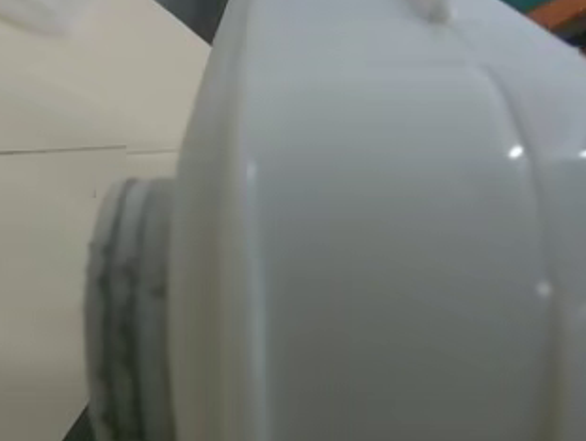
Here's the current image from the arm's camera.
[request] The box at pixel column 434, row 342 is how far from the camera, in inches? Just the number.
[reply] 2.3
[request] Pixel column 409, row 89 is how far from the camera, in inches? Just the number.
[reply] 2.8
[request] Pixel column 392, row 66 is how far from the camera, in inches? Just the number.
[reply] 2.9
